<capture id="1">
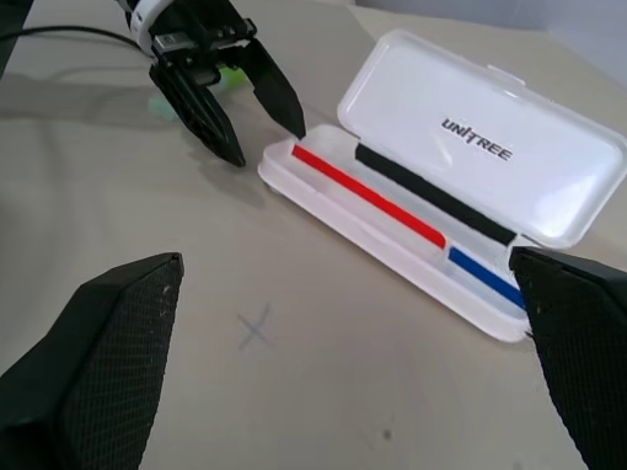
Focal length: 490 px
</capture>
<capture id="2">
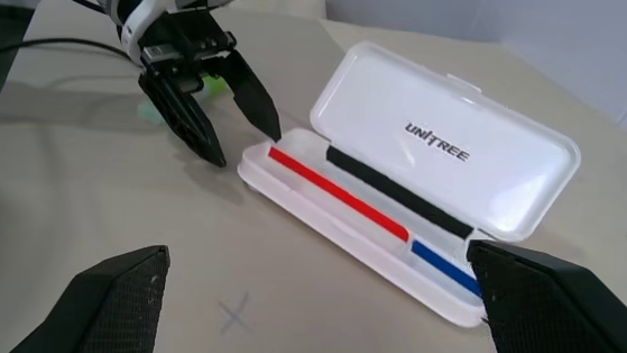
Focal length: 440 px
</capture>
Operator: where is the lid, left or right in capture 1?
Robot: Right
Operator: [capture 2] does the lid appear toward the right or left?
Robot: Right
